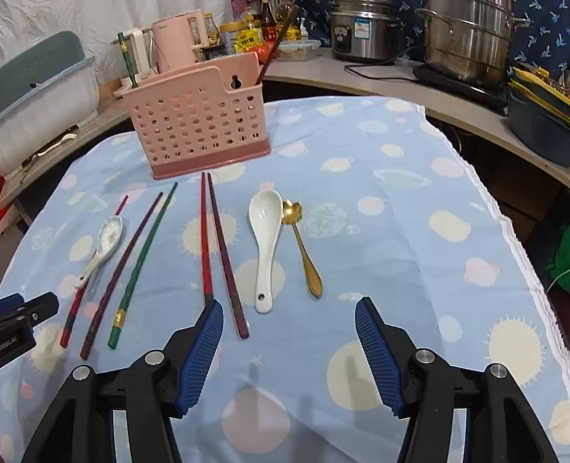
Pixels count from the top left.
Which is closest to the camera between the spot at pixel column 405, row 232 and the spot at pixel column 470, row 177?
A. the spot at pixel column 470, row 177
B. the spot at pixel column 405, row 232
-> B. the spot at pixel column 405, row 232
Is the spot at pixel column 210, row 285 out past 12 inches from the camera?
A. No
B. Yes
-> A. No
Need depth of the gold spoon at column 303, row 246 from the camera.
A. 6.8 inches
B. 15.1 inches
C. 10.1 inches
D. 22.5 inches
-> C. 10.1 inches
what's the gap in depth from the spot at pixel column 333, row 115 to the spot at pixel column 222, row 39
A. 17.4 inches
B. 30.3 inches
C. 52.6 inches
-> A. 17.4 inches
I want to know how far the spot at pixel column 452, row 94 is from the spot at pixel column 222, row 39.
A. 71.6 inches
B. 296.2 inches
C. 145.6 inches
D. 35.2 inches
-> D. 35.2 inches
Say the depth of the spot at pixel column 452, row 94.
A. 10.8 inches
B. 22.1 inches
-> B. 22.1 inches
The spot at pixel column 333, row 115 and the gold spoon at column 303, row 246: distance?
A. 11.8 inches
B. 4.8 inches
C. 3.1 inches
D. 7.5 inches
-> A. 11.8 inches
